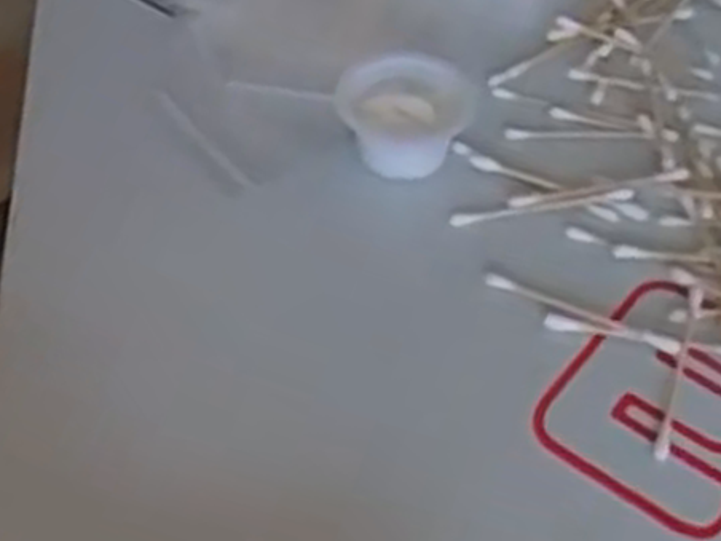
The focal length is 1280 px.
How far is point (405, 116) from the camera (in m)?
0.494
